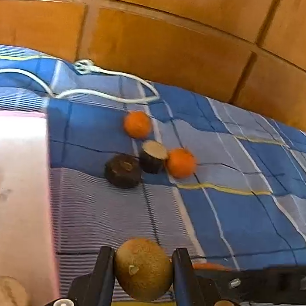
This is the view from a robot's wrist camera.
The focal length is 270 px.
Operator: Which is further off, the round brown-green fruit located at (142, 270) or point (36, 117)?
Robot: Point (36, 117)
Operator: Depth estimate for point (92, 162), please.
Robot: 30.5 centimeters
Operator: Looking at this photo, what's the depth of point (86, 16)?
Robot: 46.7 centimeters
